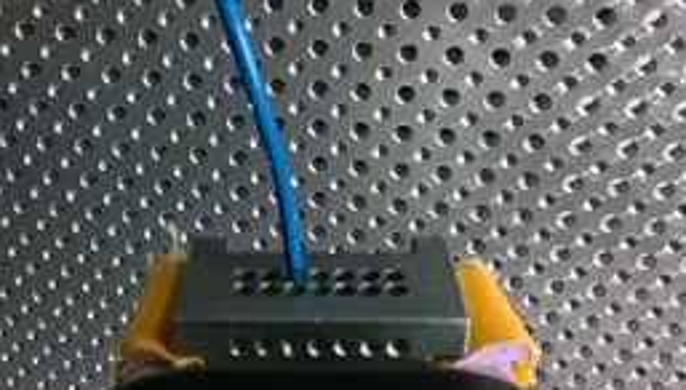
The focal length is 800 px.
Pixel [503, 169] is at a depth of 15.0 inches.
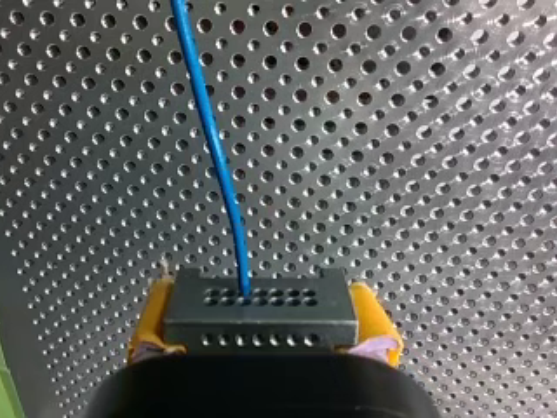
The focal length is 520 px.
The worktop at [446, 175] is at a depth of 14.1 inches.
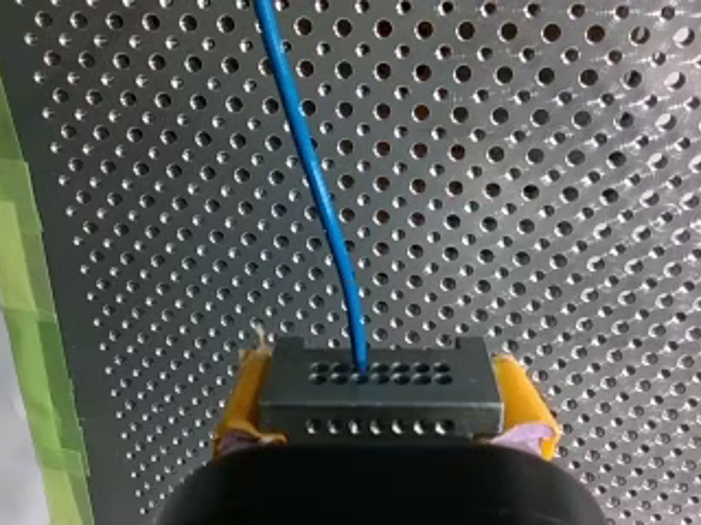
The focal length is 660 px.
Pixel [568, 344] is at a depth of 15.4 inches.
